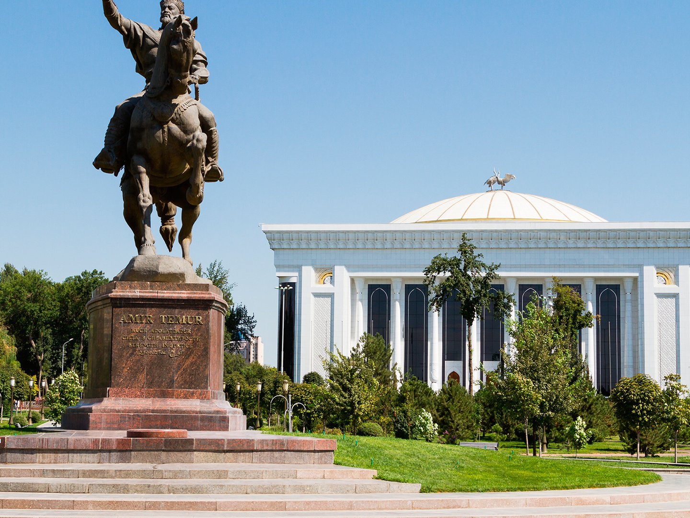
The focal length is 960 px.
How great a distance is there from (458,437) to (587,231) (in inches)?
1545

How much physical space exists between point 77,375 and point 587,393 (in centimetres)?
2364

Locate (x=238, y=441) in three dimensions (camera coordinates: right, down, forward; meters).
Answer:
(-1.24, 2.14, 11.27)

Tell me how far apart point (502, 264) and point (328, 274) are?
1388cm

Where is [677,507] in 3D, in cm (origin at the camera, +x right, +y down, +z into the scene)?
(397, 296, 1156)

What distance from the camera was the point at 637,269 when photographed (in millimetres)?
76377

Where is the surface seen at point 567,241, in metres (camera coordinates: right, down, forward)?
(17.50, -1.34, 76.23)

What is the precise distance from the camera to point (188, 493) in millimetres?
10147

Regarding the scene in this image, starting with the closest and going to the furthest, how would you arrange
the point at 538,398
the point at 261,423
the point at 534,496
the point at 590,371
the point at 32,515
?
the point at 32,515
the point at 534,496
the point at 538,398
the point at 261,423
the point at 590,371

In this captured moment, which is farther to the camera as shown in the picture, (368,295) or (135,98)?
(368,295)

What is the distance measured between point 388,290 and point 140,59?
2577 inches

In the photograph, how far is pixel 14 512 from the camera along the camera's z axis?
9.22 meters

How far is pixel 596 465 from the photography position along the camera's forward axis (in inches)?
736

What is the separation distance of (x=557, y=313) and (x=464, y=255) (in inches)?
345

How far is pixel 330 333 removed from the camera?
76867mm

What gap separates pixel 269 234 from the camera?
77101 mm

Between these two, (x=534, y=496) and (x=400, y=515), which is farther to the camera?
(x=534, y=496)

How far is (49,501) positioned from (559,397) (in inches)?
1160

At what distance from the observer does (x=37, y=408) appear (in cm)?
6853

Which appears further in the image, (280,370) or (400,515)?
(280,370)

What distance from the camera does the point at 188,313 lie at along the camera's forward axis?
1276cm

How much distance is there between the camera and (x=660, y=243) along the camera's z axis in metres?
76.0

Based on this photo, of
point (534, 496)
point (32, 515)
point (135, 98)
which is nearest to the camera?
point (32, 515)
